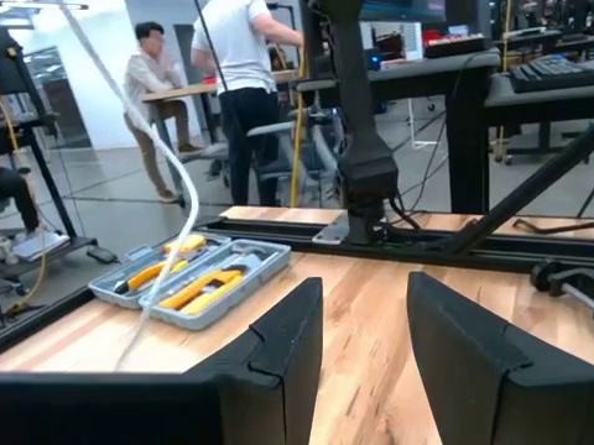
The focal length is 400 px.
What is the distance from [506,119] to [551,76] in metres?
0.12

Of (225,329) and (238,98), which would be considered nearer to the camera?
(225,329)

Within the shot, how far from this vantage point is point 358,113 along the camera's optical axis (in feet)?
1.77

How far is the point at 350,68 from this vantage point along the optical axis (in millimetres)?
525

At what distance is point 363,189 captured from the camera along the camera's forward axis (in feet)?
1.85

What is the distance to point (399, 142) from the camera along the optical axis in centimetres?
388.8

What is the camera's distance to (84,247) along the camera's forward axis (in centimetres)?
297.1

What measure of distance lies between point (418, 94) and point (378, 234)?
430 millimetres

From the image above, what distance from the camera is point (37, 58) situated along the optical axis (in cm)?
495.6

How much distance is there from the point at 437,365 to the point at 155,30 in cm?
363.0

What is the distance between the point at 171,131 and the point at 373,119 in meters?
3.38

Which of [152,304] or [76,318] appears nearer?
[152,304]

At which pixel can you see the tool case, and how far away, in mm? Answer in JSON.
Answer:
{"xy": [198, 275], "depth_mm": 622}

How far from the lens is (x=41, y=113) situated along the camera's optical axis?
247.2 centimetres

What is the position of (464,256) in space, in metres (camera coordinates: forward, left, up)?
(0.525, -0.228, -0.046)

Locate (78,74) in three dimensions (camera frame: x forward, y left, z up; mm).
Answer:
(5101, 2643, 1799)

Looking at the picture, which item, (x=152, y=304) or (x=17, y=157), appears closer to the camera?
(x=152, y=304)

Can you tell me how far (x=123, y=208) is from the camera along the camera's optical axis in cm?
391.1
